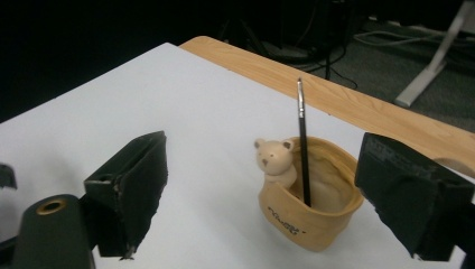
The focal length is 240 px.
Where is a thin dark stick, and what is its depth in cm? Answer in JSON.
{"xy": [306, 178], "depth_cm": 21.2}
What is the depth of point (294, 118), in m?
0.340
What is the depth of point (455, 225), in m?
0.064
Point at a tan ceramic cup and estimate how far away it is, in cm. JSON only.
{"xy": [310, 225], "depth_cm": 18.3}
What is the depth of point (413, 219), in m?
0.069
